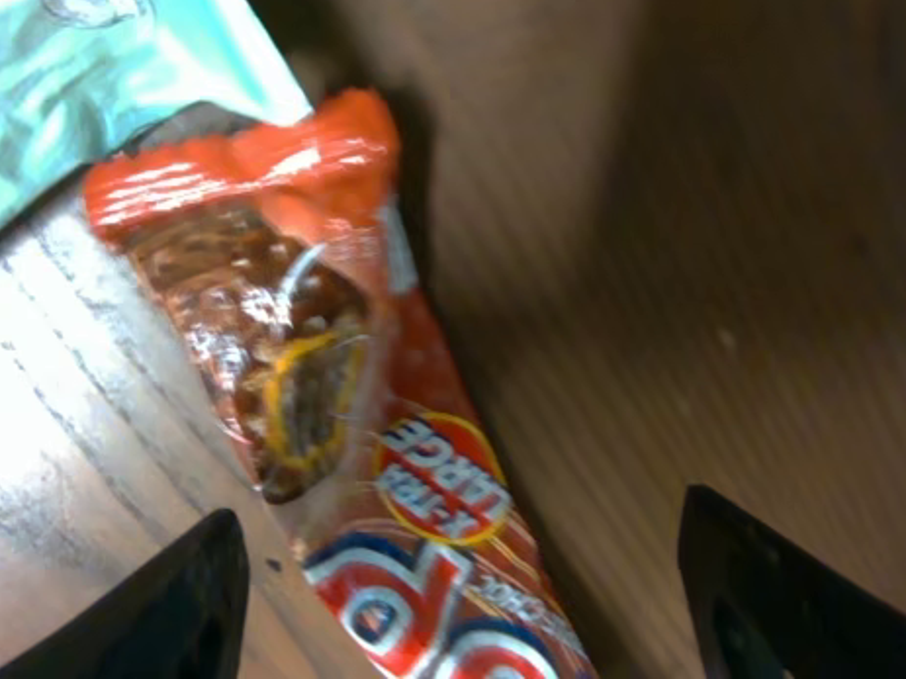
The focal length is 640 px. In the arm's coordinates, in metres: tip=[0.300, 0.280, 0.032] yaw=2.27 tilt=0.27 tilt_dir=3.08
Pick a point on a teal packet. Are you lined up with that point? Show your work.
Teal packet: pixel (0, 73)
Spot straight below the gripper: (417, 472)
Gap right in the image ≈ -0.056 m
Gap up in the image ≈ 0.068 m
Image right, in the arm's axes = (cos(yaw), sin(yaw)) = (cos(2.27), sin(2.27)) = (-0.644, 0.765)
Image up, in the arm's axes = (-sin(yaw), cos(yaw)) = (-0.765, -0.644)
Move = gap right × image right + gap up × image up = -0.056 × (-0.644, 0.765) + 0.068 × (-0.765, -0.644) = (-0.016, -0.087) m
Target = tip + move = (0.300, 0.280) + (-0.016, -0.087) = (0.284, 0.193) m
Distance to move = √((-0.016)² + (-0.087)²) = 0.088 m
Lined up (within 0.02 m)? 0.088 ≥ 0.02, so no
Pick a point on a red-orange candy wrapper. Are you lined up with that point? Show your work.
Red-orange candy wrapper: pixel (247, 218)
Spot straight below the gripper: (417, 472)
Gap right in the image ≈ -0.028 m
Gap up in the image ≈ 0.049 m
Image right, in the arm's axes = (cos(yaw), sin(yaw)) = (cos(2.27), sin(2.27)) = (-0.644, 0.765)
Image up, in the arm's axes = (-sin(yaw), cos(yaw)) = (-0.765, -0.644)
Move = gap right × image right + gap up × image up = -0.028 × (-0.644, 0.765) + 0.049 × (-0.765, -0.644) = (-0.019, -0.053) m
Target = tip + move = (0.300, 0.280) + (-0.019, -0.053) = (0.281, 0.227) m
Distance to move = √((-0.019)² + (-0.053)²) = 0.056 m
Lined up (within 0.02 m)? 0.056 ≥ 0.02, so no
